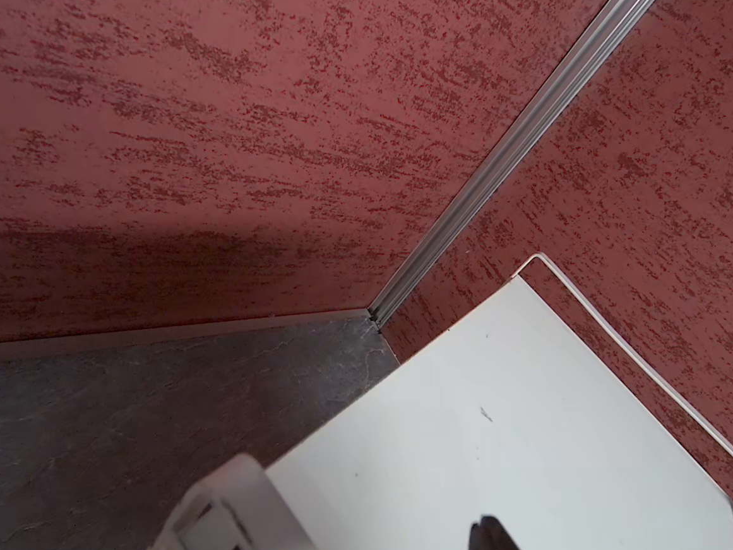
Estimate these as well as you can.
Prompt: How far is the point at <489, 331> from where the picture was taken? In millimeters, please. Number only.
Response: 238

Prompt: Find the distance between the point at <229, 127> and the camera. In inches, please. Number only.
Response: 15.8

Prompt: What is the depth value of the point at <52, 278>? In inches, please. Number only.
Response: 16.6

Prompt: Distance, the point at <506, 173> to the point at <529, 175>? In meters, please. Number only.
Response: 0.035

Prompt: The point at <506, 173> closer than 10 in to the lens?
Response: No.

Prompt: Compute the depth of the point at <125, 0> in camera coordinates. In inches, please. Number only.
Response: 11.5

